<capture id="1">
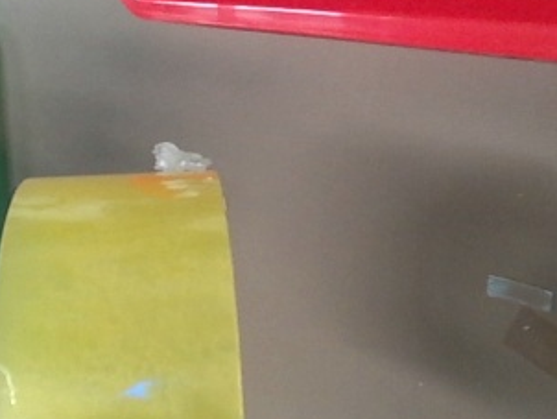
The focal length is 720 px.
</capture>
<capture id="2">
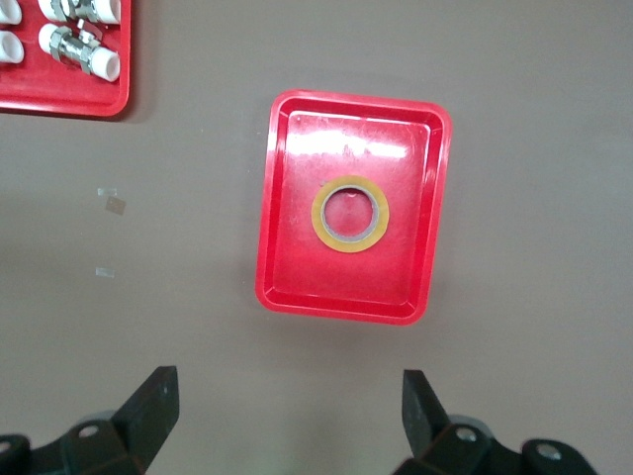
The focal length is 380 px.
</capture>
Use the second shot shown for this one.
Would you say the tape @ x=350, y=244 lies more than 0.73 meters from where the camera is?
no
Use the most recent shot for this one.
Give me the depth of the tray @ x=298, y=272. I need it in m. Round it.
0.61 meters
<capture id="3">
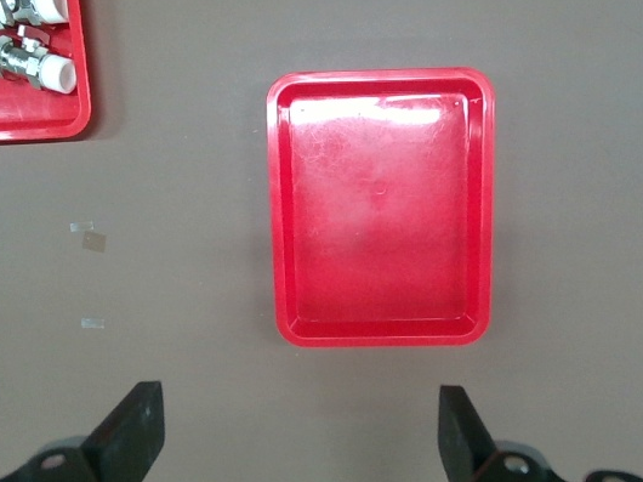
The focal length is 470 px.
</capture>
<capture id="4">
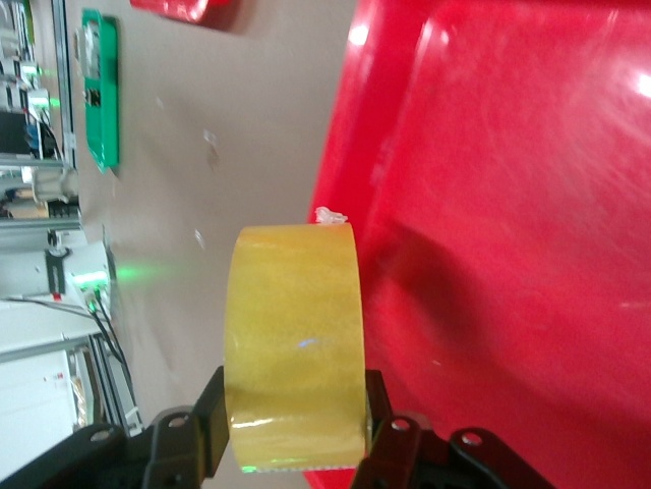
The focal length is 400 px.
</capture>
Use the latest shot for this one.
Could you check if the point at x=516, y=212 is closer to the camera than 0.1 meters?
no
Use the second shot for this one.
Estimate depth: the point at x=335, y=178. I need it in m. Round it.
0.59 meters
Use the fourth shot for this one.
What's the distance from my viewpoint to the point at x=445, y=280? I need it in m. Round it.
0.20 meters
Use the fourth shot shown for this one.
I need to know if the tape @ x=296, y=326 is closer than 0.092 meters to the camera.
no
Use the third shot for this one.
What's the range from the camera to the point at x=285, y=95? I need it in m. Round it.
0.55 meters
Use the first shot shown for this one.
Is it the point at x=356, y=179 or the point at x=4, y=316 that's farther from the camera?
the point at x=356, y=179
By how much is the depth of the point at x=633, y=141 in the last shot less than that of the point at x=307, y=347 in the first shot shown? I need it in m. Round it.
0.32 meters
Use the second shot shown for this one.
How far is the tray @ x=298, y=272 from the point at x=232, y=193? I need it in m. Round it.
0.16 meters
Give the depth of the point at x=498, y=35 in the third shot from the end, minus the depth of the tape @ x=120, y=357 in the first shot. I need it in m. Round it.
0.43 meters
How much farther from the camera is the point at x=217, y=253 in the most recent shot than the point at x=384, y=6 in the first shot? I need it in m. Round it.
0.10 meters
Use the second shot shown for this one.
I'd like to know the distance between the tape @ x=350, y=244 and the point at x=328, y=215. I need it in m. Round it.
0.07 meters
